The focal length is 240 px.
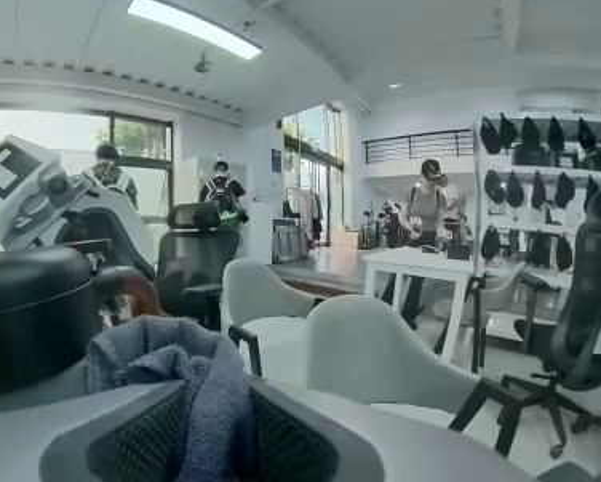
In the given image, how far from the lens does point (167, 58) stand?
6.926ft

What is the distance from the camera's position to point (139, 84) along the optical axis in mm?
2355

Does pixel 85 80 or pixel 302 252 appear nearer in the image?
pixel 85 80

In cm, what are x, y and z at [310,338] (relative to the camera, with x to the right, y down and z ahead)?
(3.0, 21.3, 52.3)

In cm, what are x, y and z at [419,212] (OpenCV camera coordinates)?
(114.2, -27.5, 235.8)

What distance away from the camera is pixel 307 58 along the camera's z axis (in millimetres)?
2500

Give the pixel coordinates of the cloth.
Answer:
[214,402]

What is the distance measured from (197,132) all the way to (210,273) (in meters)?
2.94

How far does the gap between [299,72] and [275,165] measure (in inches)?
82.32

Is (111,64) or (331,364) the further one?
(111,64)

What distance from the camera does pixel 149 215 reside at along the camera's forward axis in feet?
9.94

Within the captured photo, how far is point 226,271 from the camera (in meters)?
0.94

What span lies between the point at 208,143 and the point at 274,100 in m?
1.23

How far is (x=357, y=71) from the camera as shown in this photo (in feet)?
9.48

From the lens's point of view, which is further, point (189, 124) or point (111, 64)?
point (189, 124)

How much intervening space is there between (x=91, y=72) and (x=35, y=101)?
0.78 m

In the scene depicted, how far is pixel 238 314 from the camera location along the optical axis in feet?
3.16

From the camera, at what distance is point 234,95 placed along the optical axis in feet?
10.65
